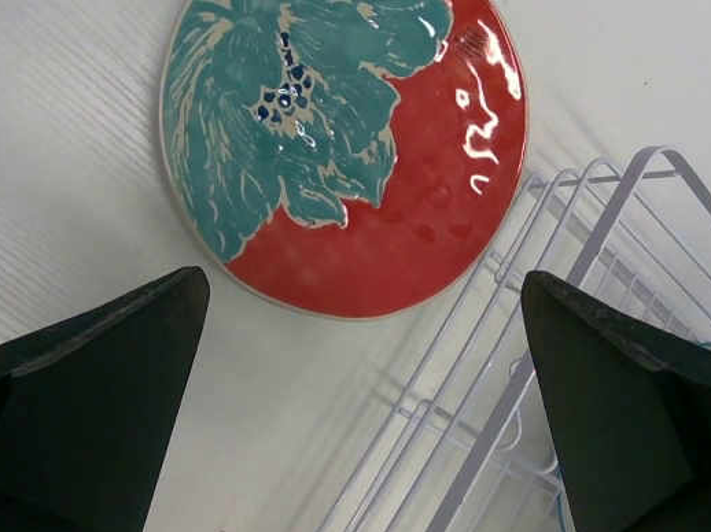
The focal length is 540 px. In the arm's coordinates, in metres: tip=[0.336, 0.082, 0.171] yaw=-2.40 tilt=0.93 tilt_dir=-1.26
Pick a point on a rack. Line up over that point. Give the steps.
Rack: at (470, 469)
Spot straight below the gripper: (241, 233)
Offset right in the picture: about 0.074 m
Offset up in the picture: about -0.099 m
Picture right, in the arm's axes = (cos(yaw), sin(yaw)) = (cos(-2.40), sin(-2.40)) = (-0.737, -0.675)
Picture up, in the arm's axes = (-sin(yaw), cos(yaw)) = (0.675, -0.737)
Move = offset right * picture right + offset up * picture up = 0.074 * (-0.737, -0.675) + (-0.099) * (0.675, -0.737) = (-0.121, 0.023) m
Goal = tip + move = (0.336, 0.082) + (-0.121, 0.023) = (0.215, 0.105) m
Length of the move = sqrt((-0.121)^2 + 0.023^2) = 0.123 m
Lined up to begin with (within 0.02 m)? 0.123 >= 0.02, so no
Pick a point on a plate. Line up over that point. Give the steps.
Plate: at (345, 98)
Spot straight below the gripper: (241, 233)
Offset right in the picture: about 0.058 m
Offset up in the picture: about 0.071 m
Picture right, in the arm's axes = (cos(yaw), sin(yaw)) = (cos(-2.40), sin(-2.40)) = (-0.737, -0.675)
Picture up, in the arm's axes = (-sin(yaw), cos(yaw)) = (0.675, -0.737)
Move = offset right * picture right + offset up * picture up = 0.058 * (-0.737, -0.675) + 0.071 * (0.675, -0.737) = (0.005, -0.091) m
Goal = tip + move = (0.336, 0.082) + (0.005, -0.091) = (0.341, -0.009) m
Length of the move = sqrt(0.005^2 + (-0.091)^2) = 0.091 m
Lined up to begin with (within 0.02 m)? 0.091 >= 0.02, so no
